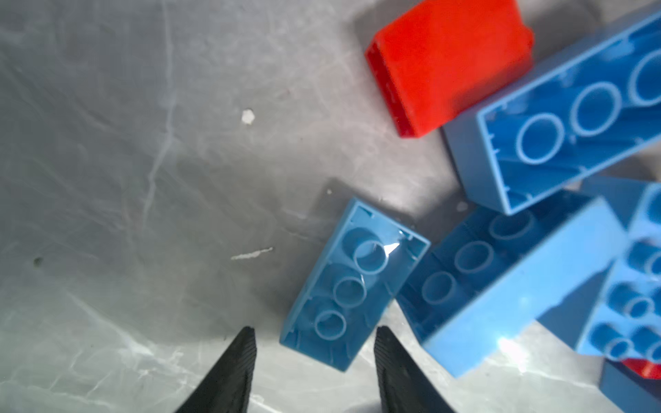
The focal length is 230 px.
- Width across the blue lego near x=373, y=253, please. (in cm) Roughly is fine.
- approximately 3 cm
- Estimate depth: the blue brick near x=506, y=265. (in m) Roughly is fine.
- approximately 0.07 m
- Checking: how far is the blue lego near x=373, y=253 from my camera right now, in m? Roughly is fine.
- approximately 0.09 m
